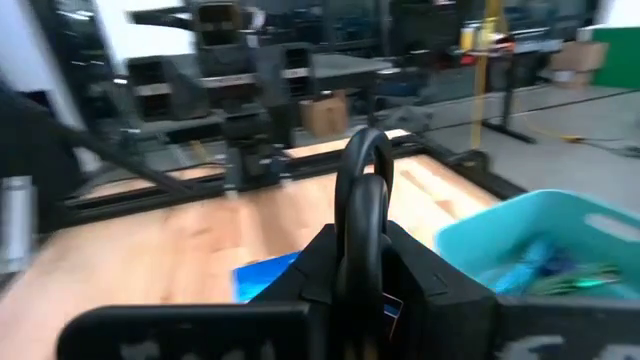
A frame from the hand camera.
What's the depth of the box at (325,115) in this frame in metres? Its depth is about 3.26 m.
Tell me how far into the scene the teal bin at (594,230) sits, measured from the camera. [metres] Estimated at 0.36 m.
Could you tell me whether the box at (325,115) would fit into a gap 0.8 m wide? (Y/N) Y.
